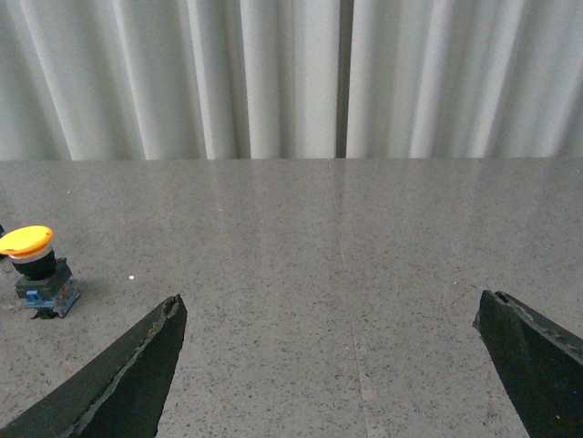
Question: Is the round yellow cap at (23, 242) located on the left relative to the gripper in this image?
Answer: yes

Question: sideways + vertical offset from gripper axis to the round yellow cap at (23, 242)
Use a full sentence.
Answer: In the gripper's own frame, pointing the fingers straight at the round yellow cap at (23, 242) calls for a shift of 0.224 m to the left and 0.088 m down.

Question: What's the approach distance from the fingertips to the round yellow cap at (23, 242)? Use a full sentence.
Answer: Ignoring sideways offset, the round yellow cap at (23, 242) is ahead of the fingertips along the approach axis by 0.165 m.

